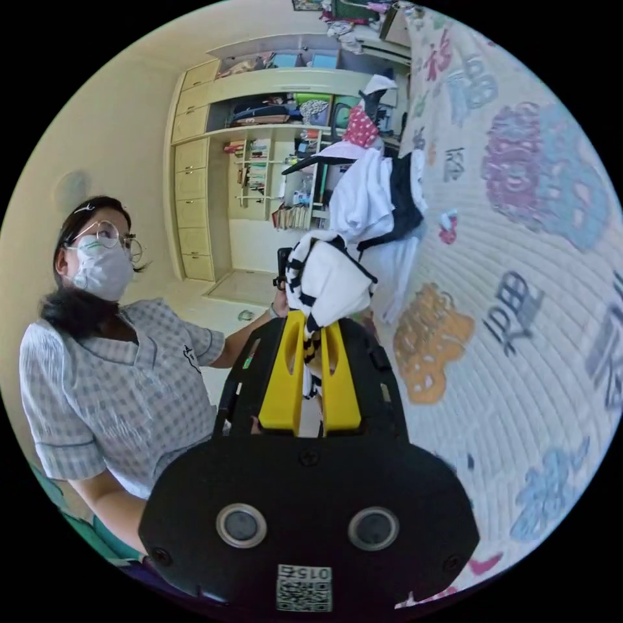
<question>camera to point (354, 412) distance pls
Use a full sentence.</question>
<answer>Judging by eye, point (354, 412) is 6.2 cm from the camera.</answer>
<question>If you measured from the camera, would point (261, 302) or point (422, 189) be closer? Use a full sentence.</question>
<answer>Between point (261, 302) and point (422, 189), the one closer to the camera is point (422, 189).</answer>
<question>Determine whether point (368, 201) or point (351, 376) is closer to the camera. Use a full sentence.</question>
<answer>Between point (368, 201) and point (351, 376), the one more in the foreground is point (351, 376).</answer>
